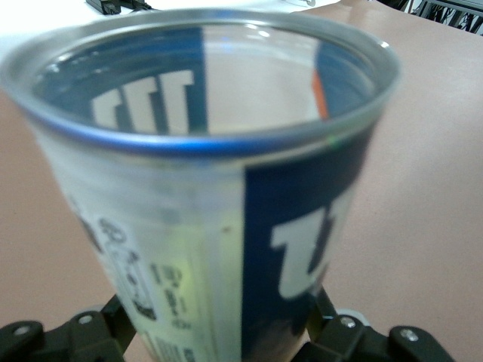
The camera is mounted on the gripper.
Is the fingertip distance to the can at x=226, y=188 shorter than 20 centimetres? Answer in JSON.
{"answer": true}
